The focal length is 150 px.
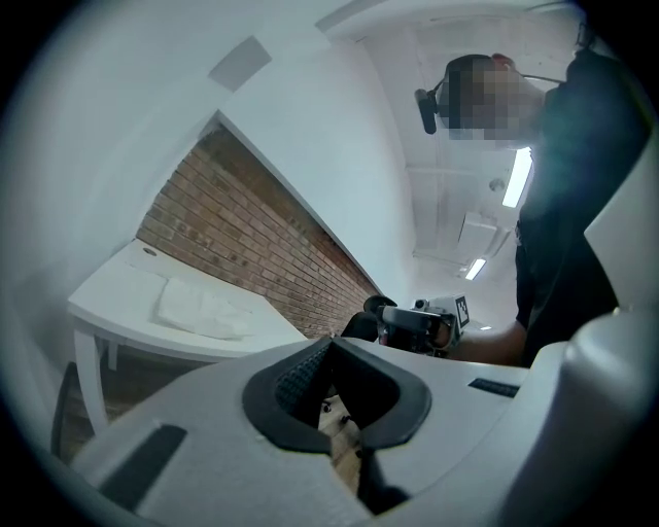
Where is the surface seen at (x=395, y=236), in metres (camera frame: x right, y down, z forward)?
(0.992, -0.375, 2.143)

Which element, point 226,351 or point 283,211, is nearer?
point 226,351

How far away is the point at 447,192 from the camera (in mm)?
1977

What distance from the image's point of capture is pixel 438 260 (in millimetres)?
3071

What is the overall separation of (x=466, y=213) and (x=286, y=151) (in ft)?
8.20

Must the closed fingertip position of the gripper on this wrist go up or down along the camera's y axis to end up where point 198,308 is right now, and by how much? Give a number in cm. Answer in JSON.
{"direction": "down", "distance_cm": 8.0}

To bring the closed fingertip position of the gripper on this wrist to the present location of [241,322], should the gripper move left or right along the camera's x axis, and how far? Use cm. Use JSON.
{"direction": "left", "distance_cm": 29.3}

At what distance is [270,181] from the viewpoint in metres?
0.84

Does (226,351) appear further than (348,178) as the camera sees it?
No

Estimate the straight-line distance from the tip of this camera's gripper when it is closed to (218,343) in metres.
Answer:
0.37

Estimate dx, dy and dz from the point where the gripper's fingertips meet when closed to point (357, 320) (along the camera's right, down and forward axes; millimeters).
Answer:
(163, 283, 737)

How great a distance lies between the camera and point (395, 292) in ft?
9.87

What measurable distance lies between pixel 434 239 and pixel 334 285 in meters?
2.70

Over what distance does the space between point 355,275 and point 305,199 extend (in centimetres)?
119.6

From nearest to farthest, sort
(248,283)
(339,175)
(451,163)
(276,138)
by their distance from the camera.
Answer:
(276,138), (248,283), (339,175), (451,163)

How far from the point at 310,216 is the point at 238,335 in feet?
3.08

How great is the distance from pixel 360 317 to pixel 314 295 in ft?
2.04

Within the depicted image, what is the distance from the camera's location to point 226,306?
1.594ft

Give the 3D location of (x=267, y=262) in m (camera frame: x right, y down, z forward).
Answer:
(-0.392, 0.007, 0.968)

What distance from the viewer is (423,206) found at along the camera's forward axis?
2.38 meters

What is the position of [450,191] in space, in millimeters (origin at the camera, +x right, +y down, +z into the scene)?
(1907, -1091, 1929)

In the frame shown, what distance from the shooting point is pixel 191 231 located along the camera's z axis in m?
0.60

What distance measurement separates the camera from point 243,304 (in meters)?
0.66

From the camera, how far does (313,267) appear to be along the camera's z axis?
1292 millimetres

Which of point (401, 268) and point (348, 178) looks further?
point (401, 268)

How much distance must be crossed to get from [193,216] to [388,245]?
2.05 meters

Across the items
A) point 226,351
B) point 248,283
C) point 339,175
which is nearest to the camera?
point 226,351
